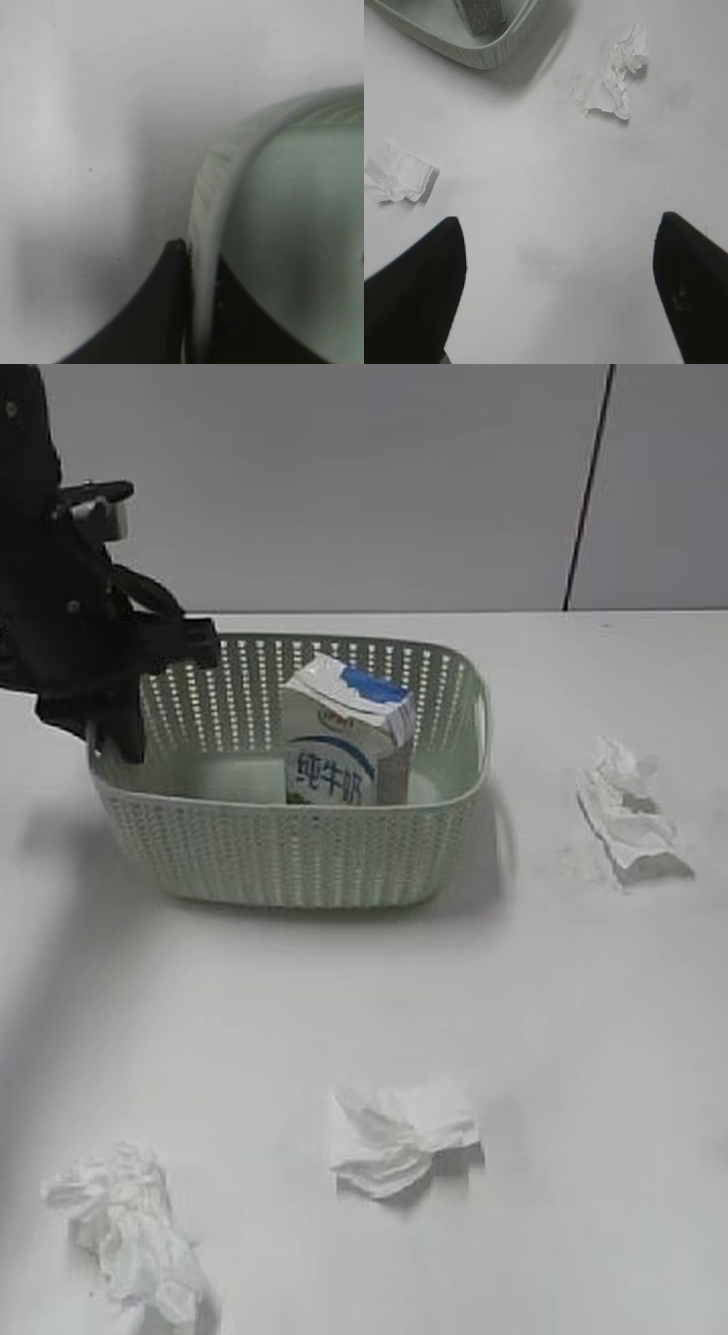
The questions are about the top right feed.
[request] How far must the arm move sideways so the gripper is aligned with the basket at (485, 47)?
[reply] Roughly 58 mm to the left.
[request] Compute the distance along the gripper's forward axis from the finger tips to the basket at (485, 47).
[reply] About 215 mm along the axis.
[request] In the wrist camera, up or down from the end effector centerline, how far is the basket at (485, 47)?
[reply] Around 37 mm up, I think.
